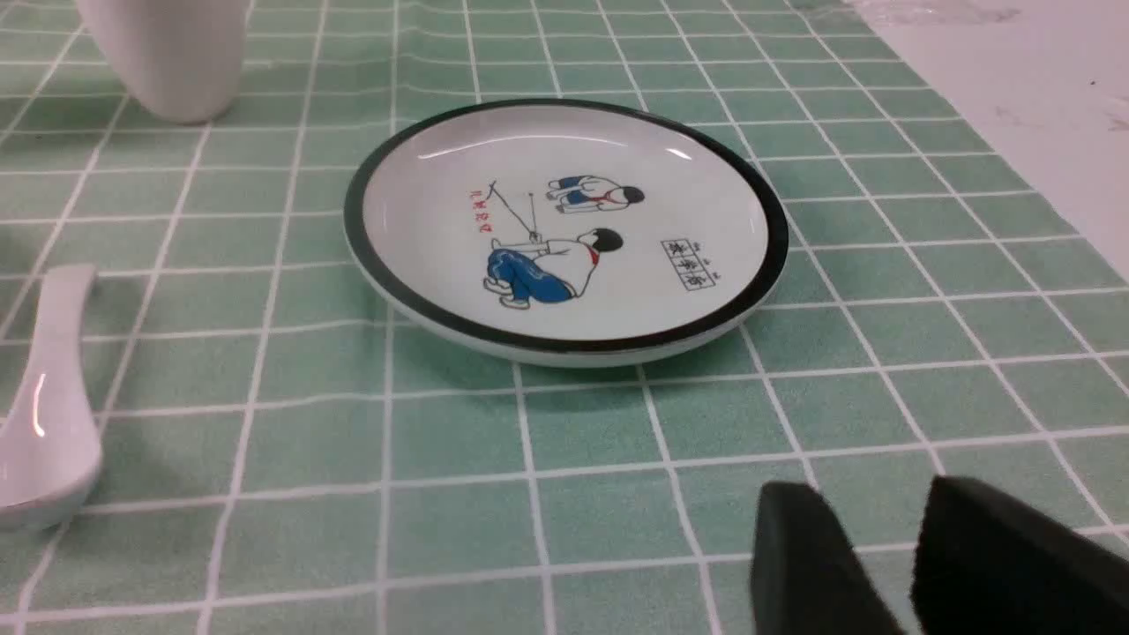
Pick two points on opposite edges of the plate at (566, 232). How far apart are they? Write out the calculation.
True span ≈ 18.5 cm
Edges: (346, 233), (787, 233)
Apparent span = 787 - 346 = 441 px
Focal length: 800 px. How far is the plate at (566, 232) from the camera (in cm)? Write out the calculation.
Depth = focal length * true span / apparent span = 800 * 18.5 / 441 = 33.6 cm
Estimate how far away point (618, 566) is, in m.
0.25
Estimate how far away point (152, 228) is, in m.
0.35
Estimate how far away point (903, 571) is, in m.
0.25
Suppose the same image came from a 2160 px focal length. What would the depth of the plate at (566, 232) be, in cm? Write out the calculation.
Depth = focal length * true span / apparent span = 2160 * 18.5 / 441 = 90.6 cm
